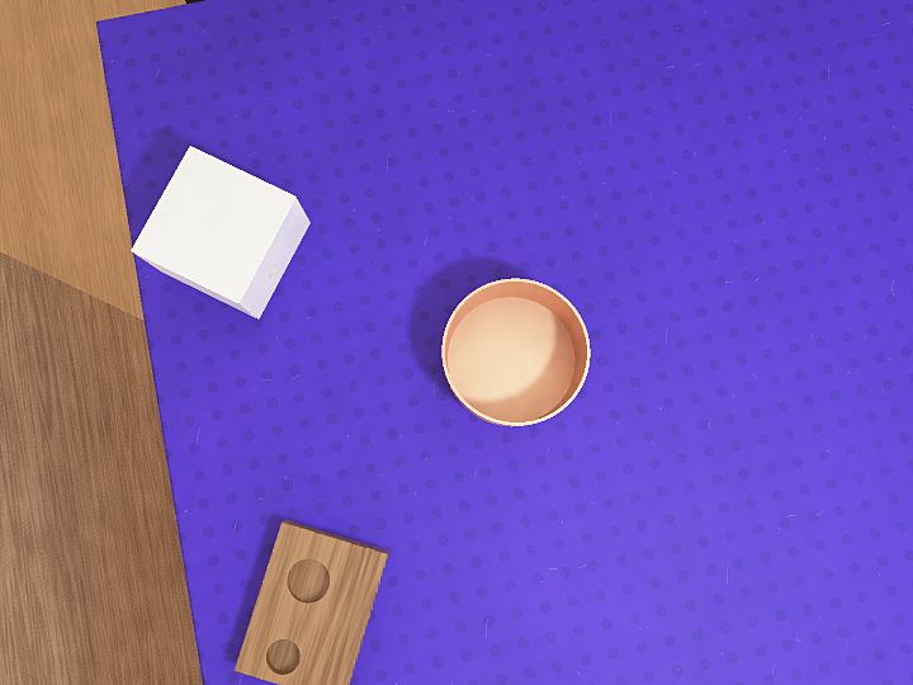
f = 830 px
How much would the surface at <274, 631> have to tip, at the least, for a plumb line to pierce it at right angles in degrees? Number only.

0

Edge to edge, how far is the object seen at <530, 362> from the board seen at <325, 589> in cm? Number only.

9.7

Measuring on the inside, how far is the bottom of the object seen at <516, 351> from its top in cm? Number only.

3.8

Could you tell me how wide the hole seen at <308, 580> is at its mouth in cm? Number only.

2.5

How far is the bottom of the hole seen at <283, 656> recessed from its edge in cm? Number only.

0.8

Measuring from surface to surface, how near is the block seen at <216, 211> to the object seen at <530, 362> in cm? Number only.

11.2

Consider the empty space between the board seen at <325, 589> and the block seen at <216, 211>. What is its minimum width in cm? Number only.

12.7

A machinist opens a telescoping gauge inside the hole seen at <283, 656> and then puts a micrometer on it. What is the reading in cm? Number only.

2.0

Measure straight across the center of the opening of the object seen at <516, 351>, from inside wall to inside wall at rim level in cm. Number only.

8.3

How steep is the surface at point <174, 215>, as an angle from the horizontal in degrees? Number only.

0

